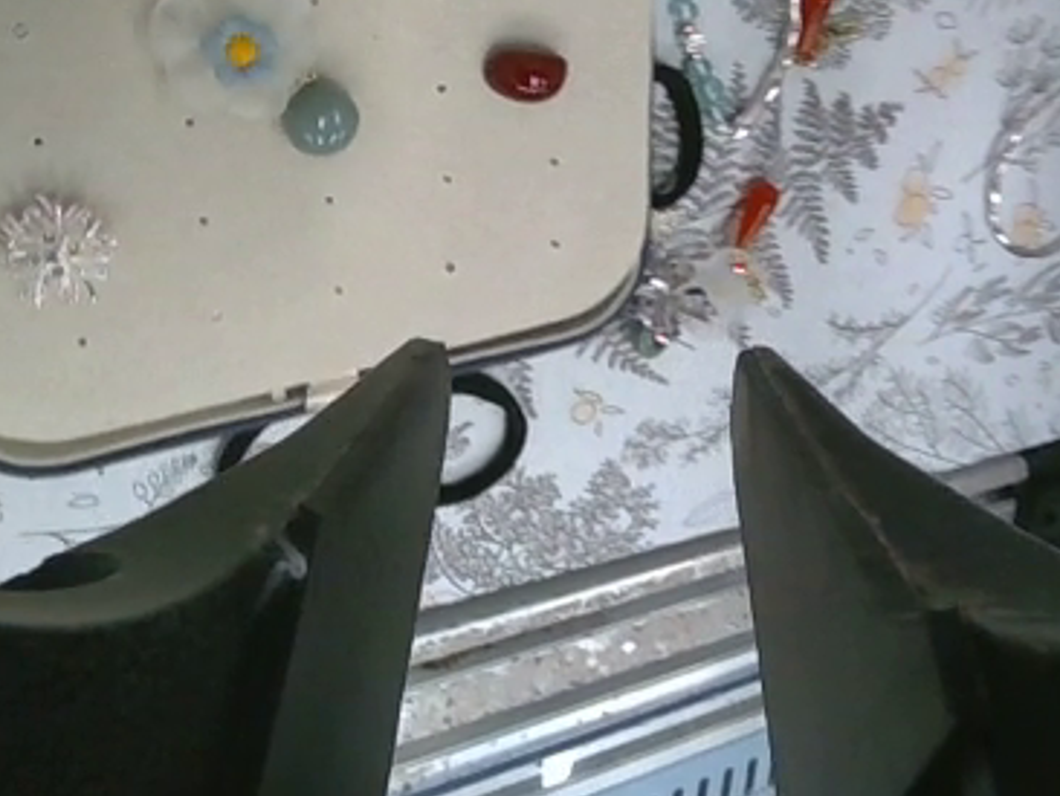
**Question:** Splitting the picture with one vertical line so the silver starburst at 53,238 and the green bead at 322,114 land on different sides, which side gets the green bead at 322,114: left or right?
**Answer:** Right

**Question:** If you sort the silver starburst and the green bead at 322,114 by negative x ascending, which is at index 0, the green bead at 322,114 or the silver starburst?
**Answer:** The green bead

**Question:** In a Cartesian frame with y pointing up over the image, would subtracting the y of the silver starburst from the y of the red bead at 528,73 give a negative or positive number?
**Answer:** Positive

